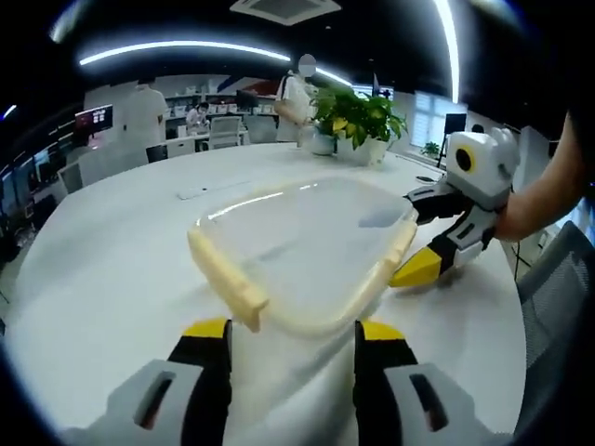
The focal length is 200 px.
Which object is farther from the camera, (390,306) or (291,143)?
(291,143)

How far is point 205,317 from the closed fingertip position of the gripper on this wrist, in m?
0.068

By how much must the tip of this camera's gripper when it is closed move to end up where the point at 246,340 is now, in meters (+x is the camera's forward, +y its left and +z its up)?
(-0.008, 0.030, -0.024)

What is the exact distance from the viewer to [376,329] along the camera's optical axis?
87 millimetres

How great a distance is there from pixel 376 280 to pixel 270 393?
95 mm

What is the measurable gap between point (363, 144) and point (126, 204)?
0.726 metres

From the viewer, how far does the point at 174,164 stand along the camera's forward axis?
59.5cm

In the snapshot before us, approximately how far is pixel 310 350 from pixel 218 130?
2875 millimetres

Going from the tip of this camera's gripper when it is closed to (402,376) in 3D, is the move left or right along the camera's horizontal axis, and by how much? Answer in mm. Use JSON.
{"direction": "right", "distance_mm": 39}

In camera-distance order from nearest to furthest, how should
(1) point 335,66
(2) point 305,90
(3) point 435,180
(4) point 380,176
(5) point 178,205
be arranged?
(5) point 178,205 → (4) point 380,176 → (3) point 435,180 → (2) point 305,90 → (1) point 335,66

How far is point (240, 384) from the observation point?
8.9cm

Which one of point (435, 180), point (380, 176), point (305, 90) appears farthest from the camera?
point (305, 90)

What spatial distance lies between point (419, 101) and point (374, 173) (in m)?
5.542

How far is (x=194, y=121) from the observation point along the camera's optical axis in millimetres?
3156

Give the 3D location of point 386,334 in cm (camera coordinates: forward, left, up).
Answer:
(8.0, -4.6, -5.2)

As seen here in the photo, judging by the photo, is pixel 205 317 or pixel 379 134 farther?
pixel 379 134

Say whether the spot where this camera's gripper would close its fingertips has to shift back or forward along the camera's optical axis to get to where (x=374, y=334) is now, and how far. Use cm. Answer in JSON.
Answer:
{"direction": "back", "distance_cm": 4.1}

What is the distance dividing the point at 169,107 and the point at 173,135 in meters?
0.791

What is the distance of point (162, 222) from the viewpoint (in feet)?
0.801

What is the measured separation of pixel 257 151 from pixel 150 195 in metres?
0.554

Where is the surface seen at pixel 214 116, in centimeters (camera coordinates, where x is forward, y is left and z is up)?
(427.3, 213.3, 303.9)

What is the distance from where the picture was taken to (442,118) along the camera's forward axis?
3408mm

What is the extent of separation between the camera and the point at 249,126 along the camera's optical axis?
2.434 metres

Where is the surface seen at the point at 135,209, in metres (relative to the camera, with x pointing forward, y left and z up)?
(0.278, 0.299, 0.040)

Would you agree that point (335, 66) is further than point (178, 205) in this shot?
Yes

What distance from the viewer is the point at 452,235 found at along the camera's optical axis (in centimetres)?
13.3

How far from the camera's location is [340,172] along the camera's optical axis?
548 mm
